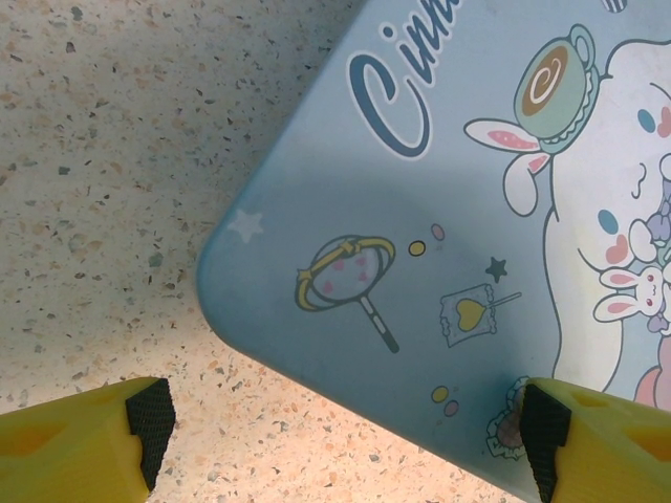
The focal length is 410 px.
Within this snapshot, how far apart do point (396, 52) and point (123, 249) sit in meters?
0.103

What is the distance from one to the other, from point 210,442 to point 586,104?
0.152 m

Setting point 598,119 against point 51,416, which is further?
point 598,119

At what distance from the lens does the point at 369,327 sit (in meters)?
0.078

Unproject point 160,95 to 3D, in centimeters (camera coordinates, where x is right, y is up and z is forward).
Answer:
(-6.0, 5.3, 13.9)

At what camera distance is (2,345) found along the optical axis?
118 millimetres

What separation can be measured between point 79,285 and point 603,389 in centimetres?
15.1

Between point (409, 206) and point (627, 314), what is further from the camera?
point (627, 314)

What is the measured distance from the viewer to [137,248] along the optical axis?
0.133 metres

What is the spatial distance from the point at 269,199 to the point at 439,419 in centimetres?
5.6

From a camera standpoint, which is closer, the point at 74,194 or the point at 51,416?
the point at 51,416

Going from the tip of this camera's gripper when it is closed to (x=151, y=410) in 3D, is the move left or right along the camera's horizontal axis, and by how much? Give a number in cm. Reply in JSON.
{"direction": "left", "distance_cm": 4.1}

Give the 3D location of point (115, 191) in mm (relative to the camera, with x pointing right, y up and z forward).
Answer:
(-71, 19, 132)

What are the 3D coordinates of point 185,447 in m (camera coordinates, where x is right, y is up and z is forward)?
(-0.050, -0.065, 0.134)

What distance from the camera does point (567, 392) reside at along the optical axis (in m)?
0.081

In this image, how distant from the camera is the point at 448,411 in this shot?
84mm

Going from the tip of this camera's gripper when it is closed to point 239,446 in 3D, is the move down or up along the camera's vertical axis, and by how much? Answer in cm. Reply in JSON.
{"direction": "down", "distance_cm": 3.3}

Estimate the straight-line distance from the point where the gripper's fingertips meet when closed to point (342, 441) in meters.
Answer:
0.071

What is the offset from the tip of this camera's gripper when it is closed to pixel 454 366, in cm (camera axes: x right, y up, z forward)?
(2.4, 1.0, -0.8)

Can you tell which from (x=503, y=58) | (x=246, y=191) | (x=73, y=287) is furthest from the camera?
(x=73, y=287)

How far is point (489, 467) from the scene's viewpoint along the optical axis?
0.087 metres

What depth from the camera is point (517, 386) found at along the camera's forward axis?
91 millimetres

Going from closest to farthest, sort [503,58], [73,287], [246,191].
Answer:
[246,191], [503,58], [73,287]

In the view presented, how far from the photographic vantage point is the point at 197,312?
0.138 meters

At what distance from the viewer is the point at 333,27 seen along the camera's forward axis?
16.5 centimetres

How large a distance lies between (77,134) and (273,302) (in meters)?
0.103

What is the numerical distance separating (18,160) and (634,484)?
6.53 inches
